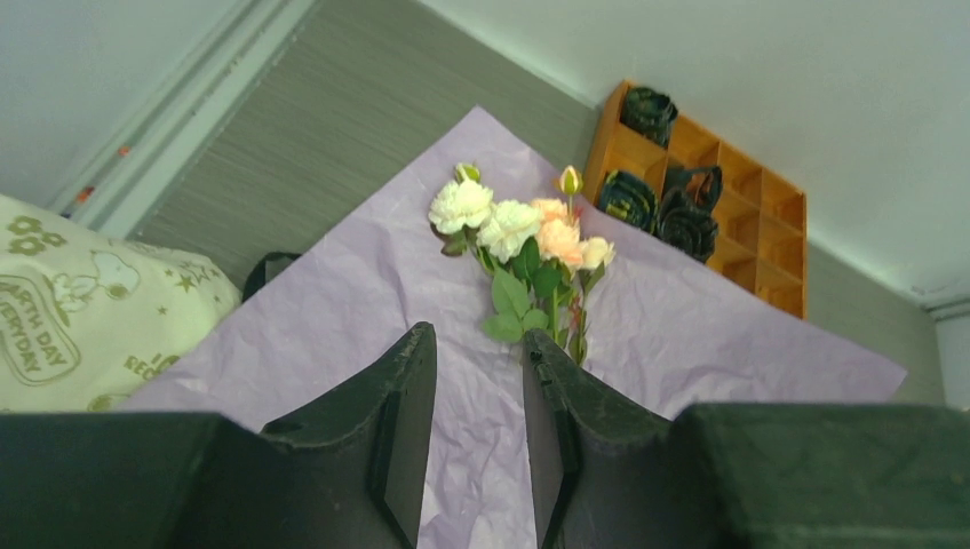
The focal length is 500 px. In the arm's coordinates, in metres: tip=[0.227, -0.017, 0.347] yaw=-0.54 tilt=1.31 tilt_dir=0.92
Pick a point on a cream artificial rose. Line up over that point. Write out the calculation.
Cream artificial rose: pixel (462, 200)
Where the gripper would land: (336, 440)
Offset right in the image ≈ 0.094 m
Offset up in the image ≈ 0.237 m
Image right, in the arm's axes = (cos(yaw), sin(yaw)) = (cos(-0.54), sin(-0.54)) = (0.858, -0.514)
Image up, in the arm's axes = (-sin(yaw), cos(yaw)) = (0.514, 0.858)
Move = offset right · image right + offset up · image up = 0.094 · (0.858, -0.514) + 0.237 · (0.514, 0.858) = (0.202, 0.155) m
Goal = tip + move = (0.227, -0.017) + (0.202, 0.155) = (0.429, 0.138) m
Length of the move = √(0.202² + 0.155²) = 0.255 m
Lined up to begin with (within 0.02 m)? 0.255 ≥ 0.02, so no
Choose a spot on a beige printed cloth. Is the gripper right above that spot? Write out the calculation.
Beige printed cloth: pixel (112, 303)
Where the gripper would land: (336, 440)
Offset right in the image ≈ -0.162 m
Offset up in the image ≈ 0.068 m
Image right, in the arm's axes = (cos(yaw), sin(yaw)) = (cos(-0.54), sin(-0.54)) = (0.858, -0.514)
Image up, in the arm's axes = (-sin(yaw), cos(yaw)) = (0.514, 0.858)
Move = offset right · image right + offset up · image up = -0.162 · (0.858, -0.514) + 0.068 · (0.514, 0.858) = (-0.104, 0.142) m
Goal = tip + move = (0.227, -0.017) + (-0.104, 0.142) = (0.123, 0.125) m
Length of the move = √((-0.104)² + 0.142²) = 0.176 m
Lined up (within 0.02 m)? 0.176 ≥ 0.02, so no
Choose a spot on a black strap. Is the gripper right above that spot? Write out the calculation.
Black strap: pixel (254, 285)
Where the gripper would land: (336, 440)
Offset right in the image ≈ -0.087 m
Offset up in the image ≈ 0.118 m
Image right, in the arm's axes = (cos(yaw), sin(yaw)) = (cos(-0.54), sin(-0.54)) = (0.858, -0.514)
Image up, in the arm's axes = (-sin(yaw), cos(yaw)) = (0.514, 0.858)
Move = offset right · image right + offset up · image up = -0.087 · (0.858, -0.514) + 0.118 · (0.514, 0.858) = (-0.014, 0.146) m
Goal = tip + move = (0.227, -0.017) + (-0.014, 0.146) = (0.213, 0.129) m
Length of the move = √((-0.014)² + 0.146²) = 0.147 m
Lined up (within 0.02 m)? 0.147 ≥ 0.02, so no
